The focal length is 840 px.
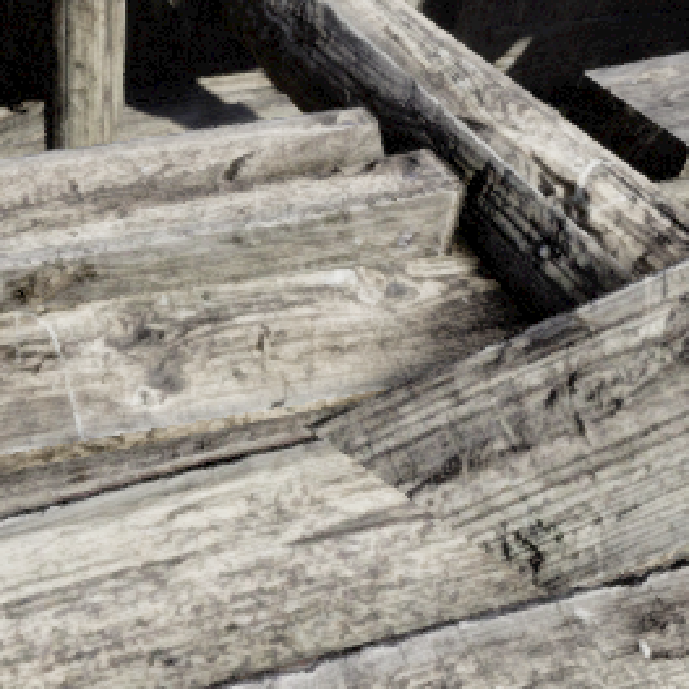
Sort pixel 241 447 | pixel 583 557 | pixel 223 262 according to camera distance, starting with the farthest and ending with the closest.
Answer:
pixel 223 262 > pixel 241 447 > pixel 583 557

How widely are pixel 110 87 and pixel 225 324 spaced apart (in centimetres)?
440

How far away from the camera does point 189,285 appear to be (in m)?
1.63

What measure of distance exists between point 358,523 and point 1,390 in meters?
0.64

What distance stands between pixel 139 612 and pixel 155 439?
311 millimetres

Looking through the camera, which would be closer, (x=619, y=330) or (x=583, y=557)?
(x=583, y=557)

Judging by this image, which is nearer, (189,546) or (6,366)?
(189,546)

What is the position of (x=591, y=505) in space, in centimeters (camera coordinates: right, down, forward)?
(35, 23, 139)

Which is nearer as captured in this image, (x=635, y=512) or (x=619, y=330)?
(x=635, y=512)

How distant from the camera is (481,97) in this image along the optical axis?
2.00 meters

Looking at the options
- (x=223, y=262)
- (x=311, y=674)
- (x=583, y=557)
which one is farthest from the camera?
(x=223, y=262)

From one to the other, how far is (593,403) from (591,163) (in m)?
0.58

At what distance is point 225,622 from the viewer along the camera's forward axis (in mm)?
1214

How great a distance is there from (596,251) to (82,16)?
4.34 meters

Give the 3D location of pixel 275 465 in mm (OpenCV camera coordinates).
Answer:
(-126, 197, 1426)

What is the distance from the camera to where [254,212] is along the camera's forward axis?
163 centimetres

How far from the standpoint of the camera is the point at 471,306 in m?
1.76

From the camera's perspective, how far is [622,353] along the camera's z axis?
1.50 metres

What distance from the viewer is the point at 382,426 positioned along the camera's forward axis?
148 centimetres

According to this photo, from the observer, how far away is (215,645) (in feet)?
3.89

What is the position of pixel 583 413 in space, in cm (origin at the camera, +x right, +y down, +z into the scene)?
(36, 10, 146)

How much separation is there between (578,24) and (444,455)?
10.2 metres

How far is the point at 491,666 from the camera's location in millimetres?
1197
